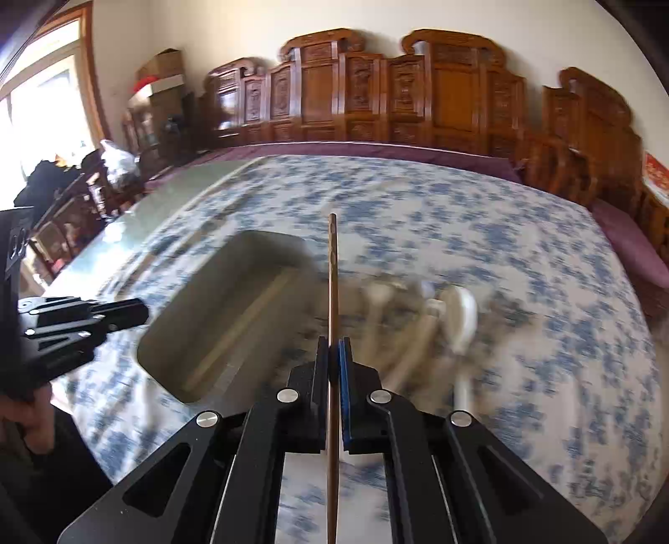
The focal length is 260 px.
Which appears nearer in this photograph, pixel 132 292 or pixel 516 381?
pixel 516 381

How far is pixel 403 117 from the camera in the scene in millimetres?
1029

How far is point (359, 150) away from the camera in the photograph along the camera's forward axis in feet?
3.417

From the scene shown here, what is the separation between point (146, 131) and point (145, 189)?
20.10 inches

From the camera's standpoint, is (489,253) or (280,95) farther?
(280,95)

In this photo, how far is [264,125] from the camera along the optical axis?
1346mm

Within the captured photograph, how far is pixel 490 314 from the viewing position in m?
0.246

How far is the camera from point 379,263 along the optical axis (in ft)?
1.055

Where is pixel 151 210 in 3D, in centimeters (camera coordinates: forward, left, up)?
(59.0, 52.4, 20.8)

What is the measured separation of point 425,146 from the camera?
1.062m

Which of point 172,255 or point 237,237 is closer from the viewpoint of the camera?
point 237,237

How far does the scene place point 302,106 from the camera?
119.8 cm

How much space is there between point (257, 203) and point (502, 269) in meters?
0.452

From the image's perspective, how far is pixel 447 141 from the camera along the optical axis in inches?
39.34

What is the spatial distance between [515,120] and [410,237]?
1084 mm

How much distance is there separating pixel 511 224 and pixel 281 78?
4.847ft

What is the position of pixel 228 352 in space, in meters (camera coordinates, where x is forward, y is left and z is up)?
(0.246, 0.108, -0.073)
